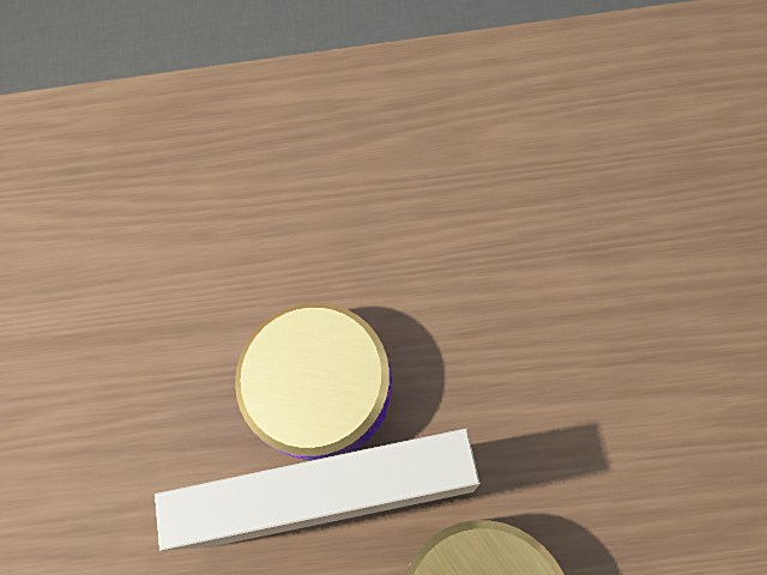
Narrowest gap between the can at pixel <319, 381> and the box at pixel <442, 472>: 0.7 cm
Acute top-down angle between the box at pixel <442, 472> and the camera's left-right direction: 11 degrees
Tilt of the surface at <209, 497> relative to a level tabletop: 0 degrees
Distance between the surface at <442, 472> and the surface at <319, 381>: 9.0 cm
